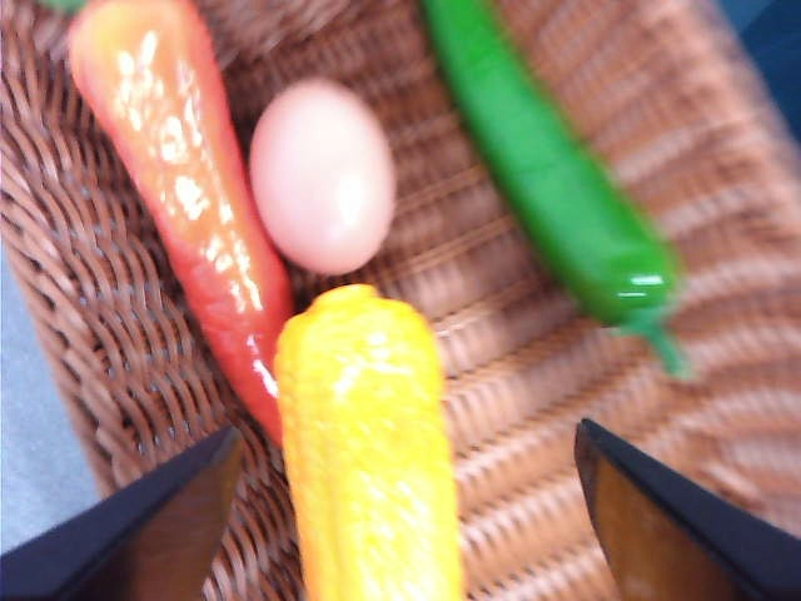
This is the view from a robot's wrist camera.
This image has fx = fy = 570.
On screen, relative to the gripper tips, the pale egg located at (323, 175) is higher.
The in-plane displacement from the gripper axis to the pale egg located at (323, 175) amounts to 3cm to the left and 5cm up.
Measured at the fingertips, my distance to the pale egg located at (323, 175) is 8cm.
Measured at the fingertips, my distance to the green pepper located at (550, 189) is 9cm.
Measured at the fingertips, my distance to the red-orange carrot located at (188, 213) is 9cm.
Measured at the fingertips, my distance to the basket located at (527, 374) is 8cm.
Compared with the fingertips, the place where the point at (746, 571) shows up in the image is lower.
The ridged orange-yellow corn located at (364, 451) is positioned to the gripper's left.
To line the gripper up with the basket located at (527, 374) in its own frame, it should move 4cm to the right and 2cm down.
